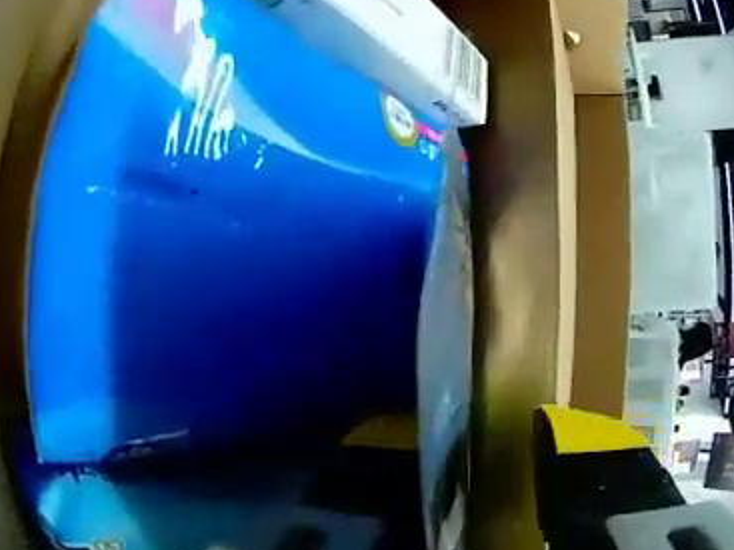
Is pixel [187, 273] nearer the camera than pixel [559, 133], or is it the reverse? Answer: Looks like pixel [187, 273].
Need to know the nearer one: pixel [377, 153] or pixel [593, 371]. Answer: Pretty sure it's pixel [377, 153].
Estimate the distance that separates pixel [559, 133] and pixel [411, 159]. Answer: It comes to 2.6 inches.
